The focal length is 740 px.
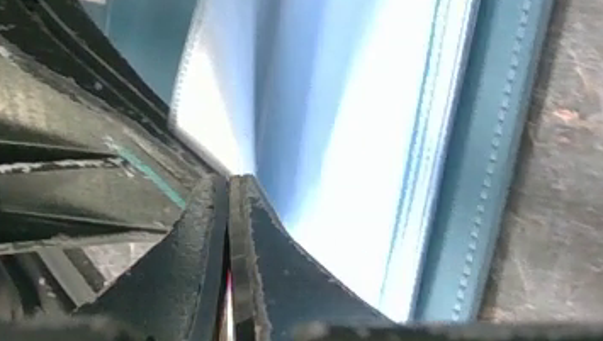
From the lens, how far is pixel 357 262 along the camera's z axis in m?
0.180

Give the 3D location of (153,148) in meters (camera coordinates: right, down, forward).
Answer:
(-0.035, -0.005, 0.170)

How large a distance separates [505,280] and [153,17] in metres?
0.162

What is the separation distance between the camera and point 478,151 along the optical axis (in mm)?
164

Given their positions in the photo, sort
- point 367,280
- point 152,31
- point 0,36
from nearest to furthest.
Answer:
1. point 0,36
2. point 367,280
3. point 152,31

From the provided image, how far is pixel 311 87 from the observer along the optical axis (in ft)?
0.595

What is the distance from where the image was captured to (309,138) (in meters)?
0.183

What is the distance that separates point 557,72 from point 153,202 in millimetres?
97

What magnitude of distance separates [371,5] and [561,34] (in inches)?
1.63

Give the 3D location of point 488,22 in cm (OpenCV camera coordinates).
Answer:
(3.9, -3.2, 15.8)

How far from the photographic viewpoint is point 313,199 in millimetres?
185

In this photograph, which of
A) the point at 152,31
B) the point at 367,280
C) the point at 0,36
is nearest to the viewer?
the point at 0,36

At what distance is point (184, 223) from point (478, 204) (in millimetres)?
77

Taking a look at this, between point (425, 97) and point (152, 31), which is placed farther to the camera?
point (152, 31)

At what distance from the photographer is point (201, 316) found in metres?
0.080

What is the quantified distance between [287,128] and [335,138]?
1.5cm

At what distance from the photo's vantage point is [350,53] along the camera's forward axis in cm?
17.3

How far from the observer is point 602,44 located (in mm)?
148

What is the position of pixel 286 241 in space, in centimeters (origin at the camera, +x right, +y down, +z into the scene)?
(-0.2, 1.0, 10.7)

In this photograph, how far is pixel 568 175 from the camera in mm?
155

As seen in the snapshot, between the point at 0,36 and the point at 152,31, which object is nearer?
the point at 0,36

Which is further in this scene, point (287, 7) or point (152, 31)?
point (152, 31)
